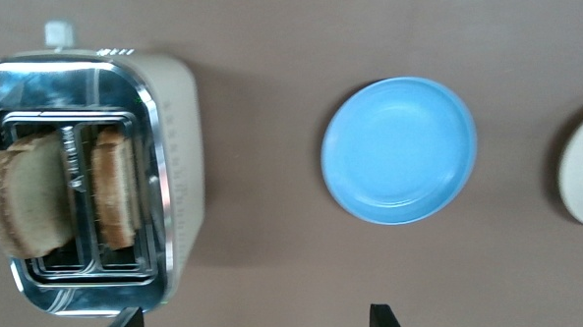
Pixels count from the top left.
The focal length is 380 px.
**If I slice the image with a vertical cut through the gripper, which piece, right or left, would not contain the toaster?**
right

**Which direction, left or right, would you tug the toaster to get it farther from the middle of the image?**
left

